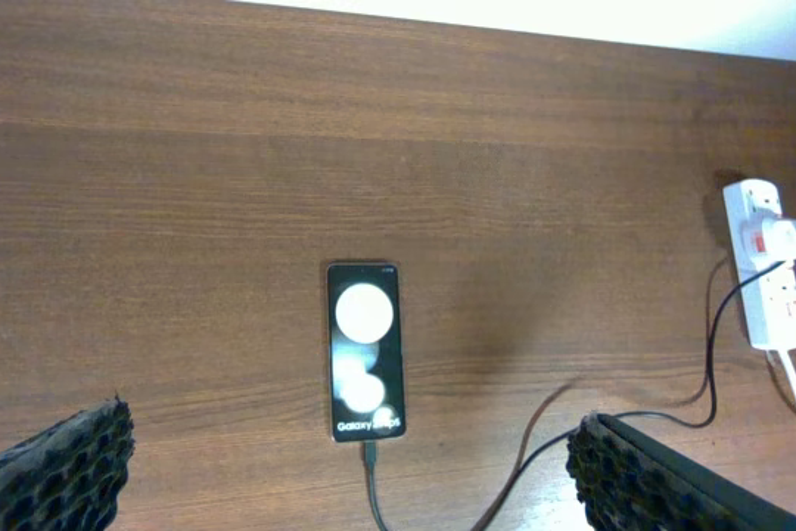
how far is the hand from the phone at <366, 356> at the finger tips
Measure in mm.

Approximately 363 mm.

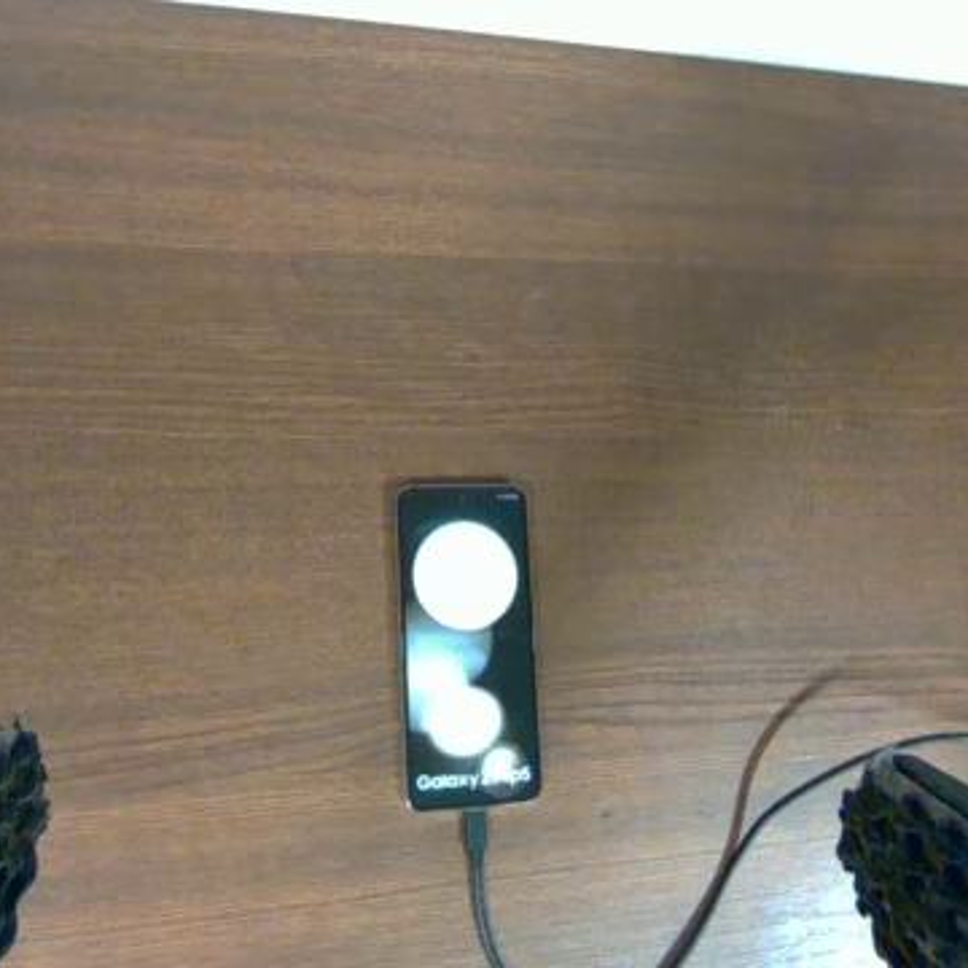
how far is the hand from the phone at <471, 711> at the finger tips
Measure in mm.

Approximately 364 mm.

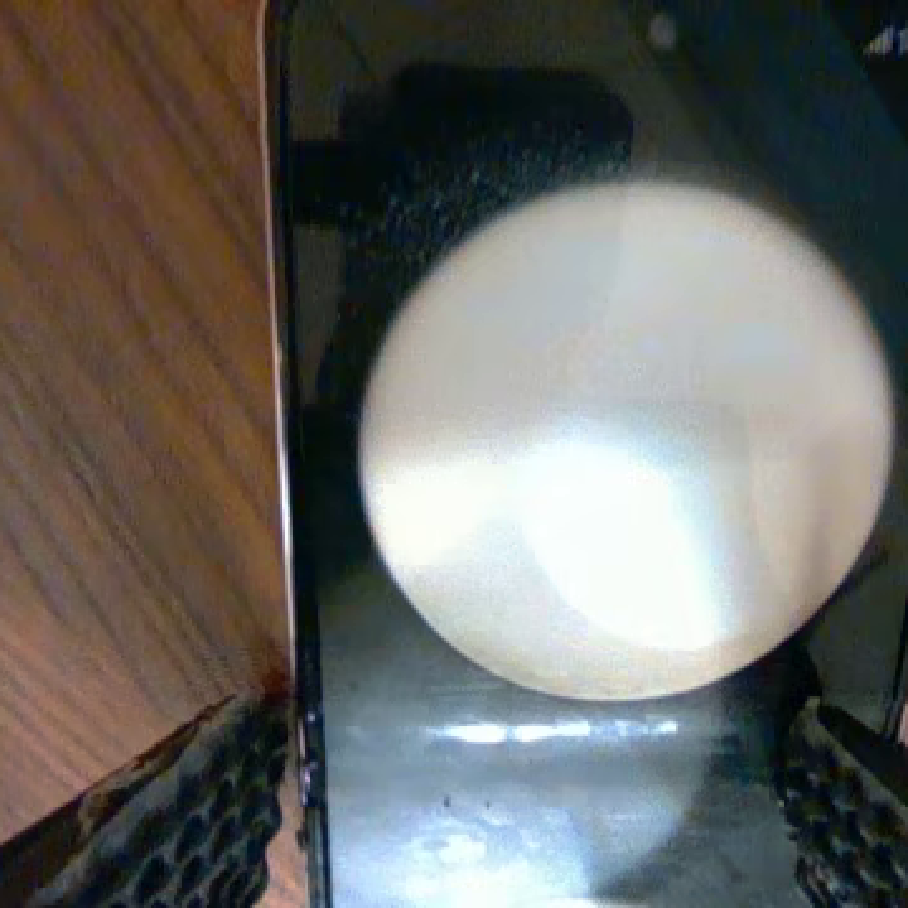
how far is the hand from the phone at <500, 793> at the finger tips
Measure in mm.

Approximately 10 mm.

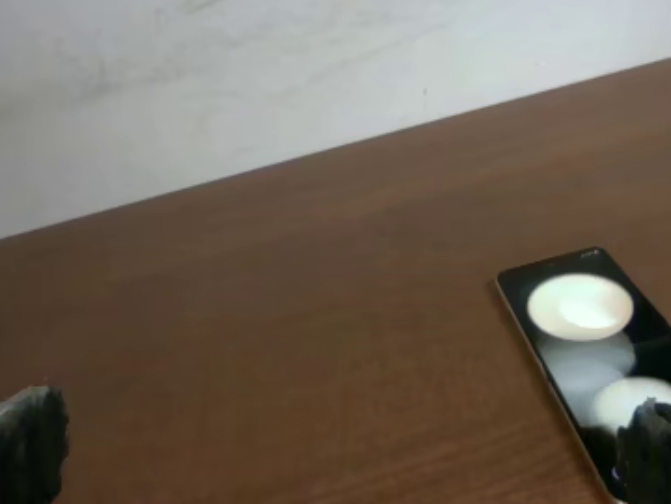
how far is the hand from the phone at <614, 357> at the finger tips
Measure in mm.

Approximately 255 mm.

